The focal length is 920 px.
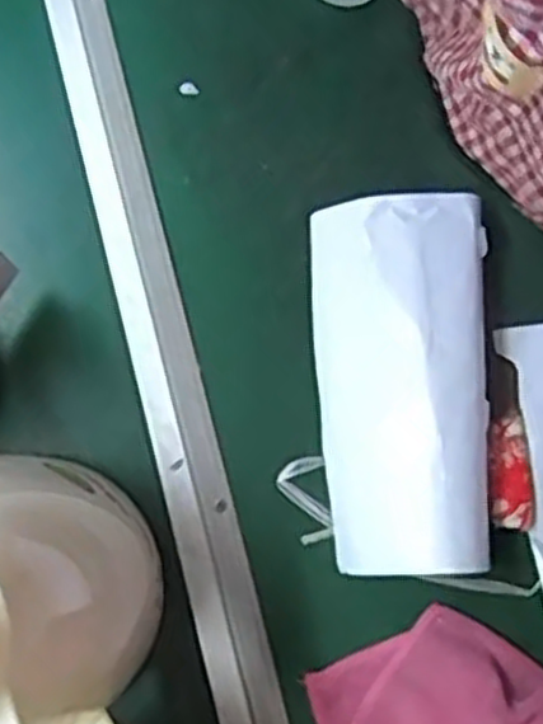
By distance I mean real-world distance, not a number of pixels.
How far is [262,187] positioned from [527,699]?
351mm

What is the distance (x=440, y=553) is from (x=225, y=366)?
0.175 meters

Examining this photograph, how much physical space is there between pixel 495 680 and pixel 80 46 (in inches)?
18.94

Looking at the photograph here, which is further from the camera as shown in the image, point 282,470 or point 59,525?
point 282,470

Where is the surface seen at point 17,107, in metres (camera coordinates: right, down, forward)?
(-0.176, -0.176, 0.626)

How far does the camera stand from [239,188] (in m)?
0.611

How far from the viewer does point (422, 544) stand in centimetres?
53.5

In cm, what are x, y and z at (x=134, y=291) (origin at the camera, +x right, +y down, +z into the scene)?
(-8.8, -4.5, 58.7)

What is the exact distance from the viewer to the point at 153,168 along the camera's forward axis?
1.995ft

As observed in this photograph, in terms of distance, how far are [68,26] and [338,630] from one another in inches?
17.13

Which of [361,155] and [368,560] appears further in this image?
[361,155]

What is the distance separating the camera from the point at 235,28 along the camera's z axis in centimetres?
63.2

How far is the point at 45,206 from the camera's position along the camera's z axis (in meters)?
0.616

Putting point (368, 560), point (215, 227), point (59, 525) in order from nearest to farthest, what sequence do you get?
point (59, 525) → point (368, 560) → point (215, 227)

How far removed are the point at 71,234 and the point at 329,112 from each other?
0.194 metres

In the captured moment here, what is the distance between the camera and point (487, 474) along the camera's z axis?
1.853 ft

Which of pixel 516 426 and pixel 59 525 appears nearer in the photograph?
pixel 59 525

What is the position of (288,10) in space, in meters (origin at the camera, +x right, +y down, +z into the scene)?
(0.012, -0.247, 0.635)

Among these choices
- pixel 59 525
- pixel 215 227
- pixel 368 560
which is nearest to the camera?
pixel 59 525

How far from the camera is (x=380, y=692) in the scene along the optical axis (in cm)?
55.1

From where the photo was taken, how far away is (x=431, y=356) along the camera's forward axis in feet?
1.811

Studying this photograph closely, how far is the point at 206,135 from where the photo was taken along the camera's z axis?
2.026 ft
